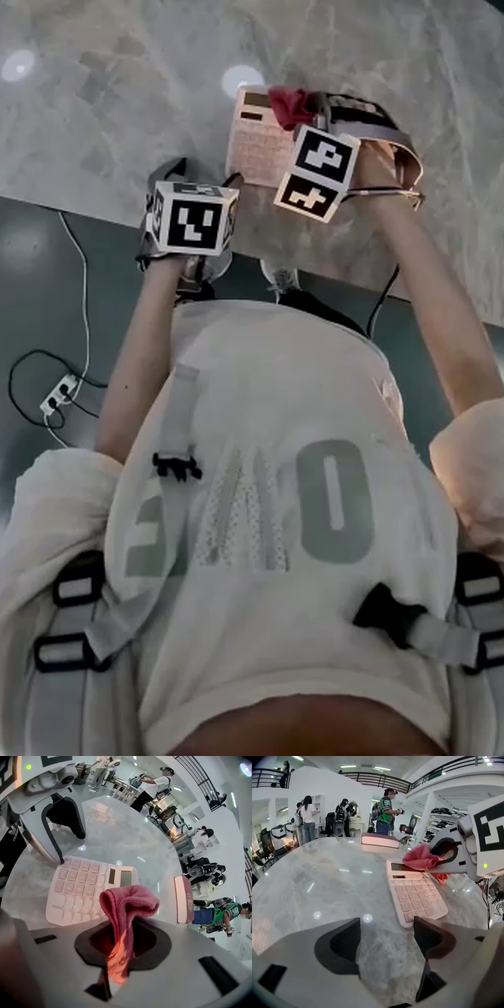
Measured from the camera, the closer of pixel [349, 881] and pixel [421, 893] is pixel [421, 893].
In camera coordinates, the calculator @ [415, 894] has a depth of 131 millimetres.
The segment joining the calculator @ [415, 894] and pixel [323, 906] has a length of 163 millimetres.
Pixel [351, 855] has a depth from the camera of 264 millimetres.
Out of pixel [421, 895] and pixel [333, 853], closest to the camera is pixel [421, 895].
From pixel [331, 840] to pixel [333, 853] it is 236 millimetres.
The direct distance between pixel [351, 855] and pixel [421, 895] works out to 255 millimetres.
